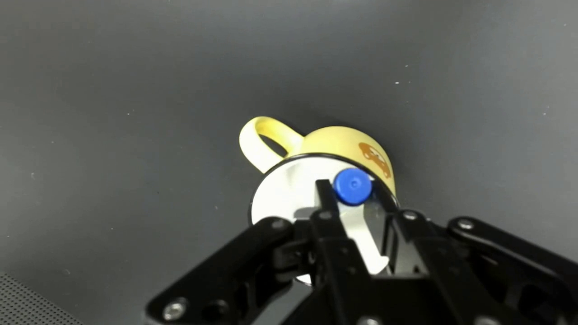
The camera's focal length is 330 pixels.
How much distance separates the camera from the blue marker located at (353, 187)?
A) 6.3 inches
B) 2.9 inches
A
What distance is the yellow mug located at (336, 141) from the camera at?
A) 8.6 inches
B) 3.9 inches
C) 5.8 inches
A
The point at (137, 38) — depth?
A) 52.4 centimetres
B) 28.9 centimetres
B
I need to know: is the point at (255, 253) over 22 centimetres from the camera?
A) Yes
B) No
B
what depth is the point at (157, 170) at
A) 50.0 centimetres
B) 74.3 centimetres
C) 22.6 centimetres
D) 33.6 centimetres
D
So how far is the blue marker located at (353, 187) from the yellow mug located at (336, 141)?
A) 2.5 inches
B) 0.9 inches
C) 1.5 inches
A
